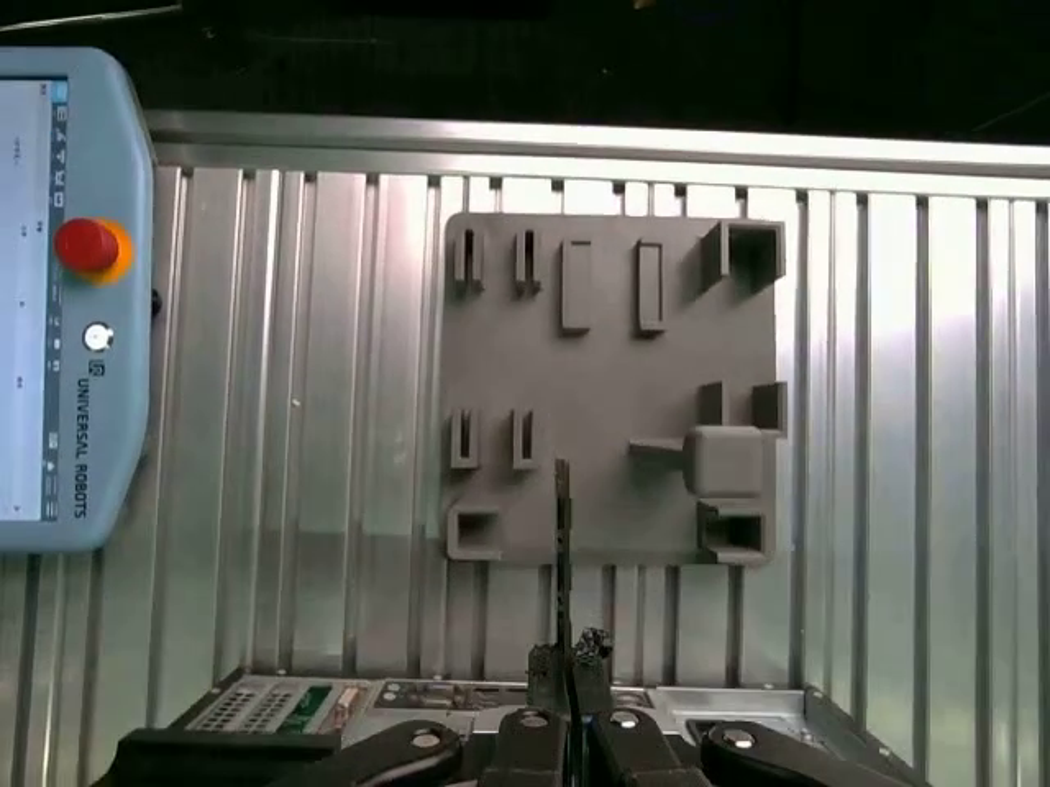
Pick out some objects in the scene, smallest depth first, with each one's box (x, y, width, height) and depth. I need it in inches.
gray plastic block: [681, 426, 82, 72], 10.3 in
gray plastic block: [751, 382, 37, 52], 14.9 in
gray plastic block: [446, 505, 56, 56], 14.9 in
gray plastic block: [697, 382, 33, 44], 14.9 in
gray plastic block: [510, 410, 31, 61], 15.2 in
gray plastic block: [448, 408, 33, 63], 15.2 in
gray plastic block: [696, 502, 78, 64], 15.3 in
gray plastic block: [451, 228, 35, 65], 15.5 in
gray plastic block: [561, 239, 33, 95], 15.6 in
gray plastic block: [635, 241, 31, 95], 15.6 in
gray plastic block: [514, 230, 31, 65], 15.8 in
metal tray: [0, 113, 1050, 674], 15.8 in
gray plastic board: [441, 213, 343, 351], 15.8 in
gray plastic block: [701, 220, 85, 73], 16.0 in

